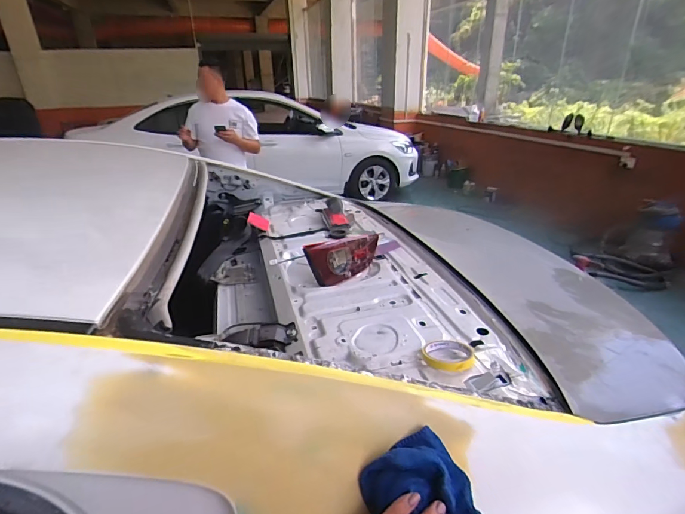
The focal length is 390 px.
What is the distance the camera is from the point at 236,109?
271.5 centimetres

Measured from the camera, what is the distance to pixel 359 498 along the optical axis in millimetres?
420

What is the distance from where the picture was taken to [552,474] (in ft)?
2.520

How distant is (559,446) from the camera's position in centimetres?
73.0

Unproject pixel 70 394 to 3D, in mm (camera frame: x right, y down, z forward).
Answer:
(-249, 126, 355)

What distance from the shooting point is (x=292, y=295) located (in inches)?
35.84

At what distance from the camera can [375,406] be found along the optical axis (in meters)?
0.448

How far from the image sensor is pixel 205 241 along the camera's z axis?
4.166 ft

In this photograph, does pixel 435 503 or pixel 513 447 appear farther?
pixel 513 447

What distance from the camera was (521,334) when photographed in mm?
725

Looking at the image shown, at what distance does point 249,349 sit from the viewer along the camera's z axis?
17.86 inches

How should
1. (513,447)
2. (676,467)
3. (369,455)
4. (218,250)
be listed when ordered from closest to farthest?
1. (369,455)
2. (676,467)
3. (513,447)
4. (218,250)

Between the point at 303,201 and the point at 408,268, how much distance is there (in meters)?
0.624

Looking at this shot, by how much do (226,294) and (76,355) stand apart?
2.499 ft

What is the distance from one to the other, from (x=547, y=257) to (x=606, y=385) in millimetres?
438

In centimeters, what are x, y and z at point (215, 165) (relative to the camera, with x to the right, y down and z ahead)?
(-45.8, -32.9, 140.2)

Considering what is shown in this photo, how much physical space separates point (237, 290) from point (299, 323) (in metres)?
0.408

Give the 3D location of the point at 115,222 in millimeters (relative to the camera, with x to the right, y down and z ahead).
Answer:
(-349, -54, 597)

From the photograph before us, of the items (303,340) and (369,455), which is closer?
(369,455)

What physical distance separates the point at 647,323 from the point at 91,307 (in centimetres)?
99.1

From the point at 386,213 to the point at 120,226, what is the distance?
36.11 inches

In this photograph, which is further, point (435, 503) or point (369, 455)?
point (369, 455)

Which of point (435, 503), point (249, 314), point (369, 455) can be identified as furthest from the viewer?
point (249, 314)
